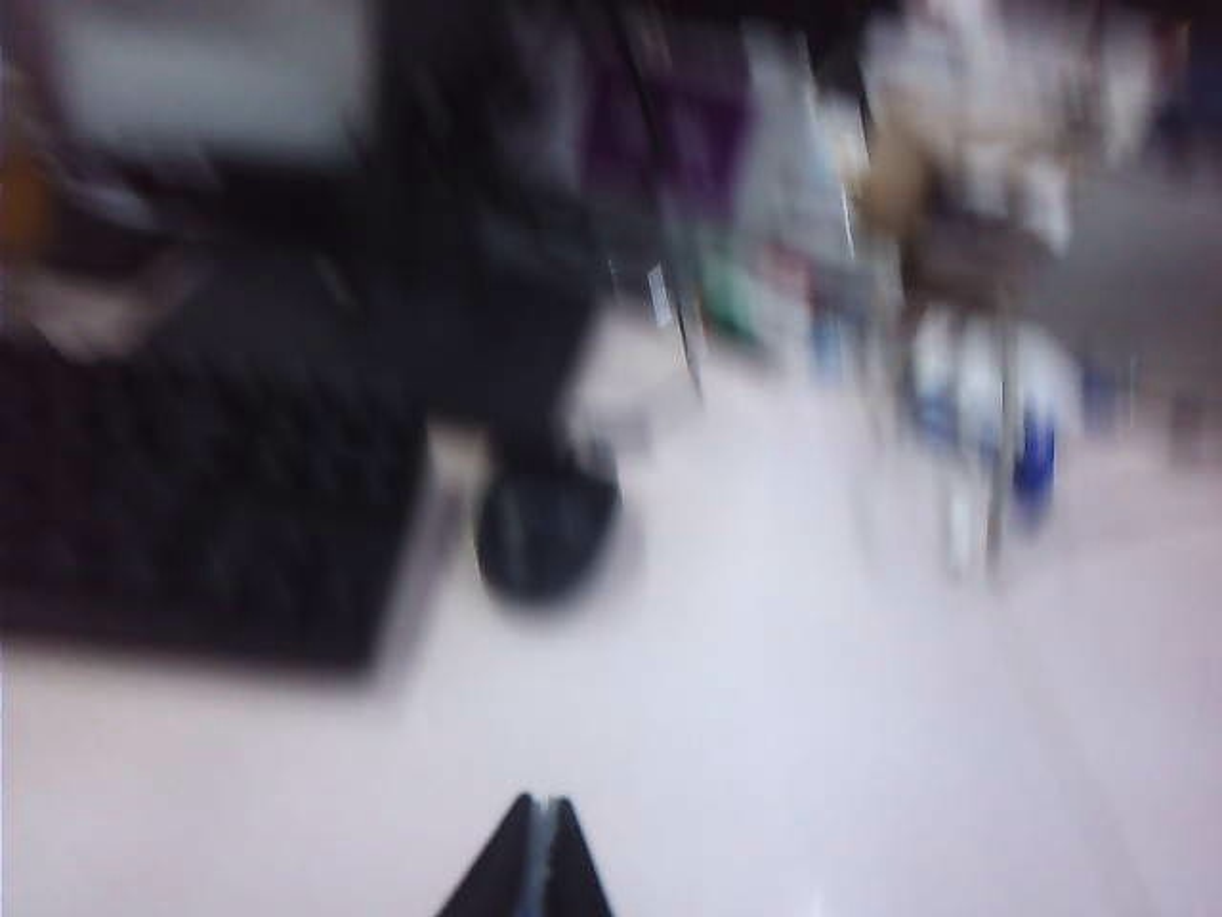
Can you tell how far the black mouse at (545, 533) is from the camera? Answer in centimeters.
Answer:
35.5 cm
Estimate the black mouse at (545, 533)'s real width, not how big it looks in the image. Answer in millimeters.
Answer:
57 mm
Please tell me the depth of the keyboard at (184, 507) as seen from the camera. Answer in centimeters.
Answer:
31.5 cm
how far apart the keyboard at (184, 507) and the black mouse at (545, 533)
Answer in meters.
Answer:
0.133 m
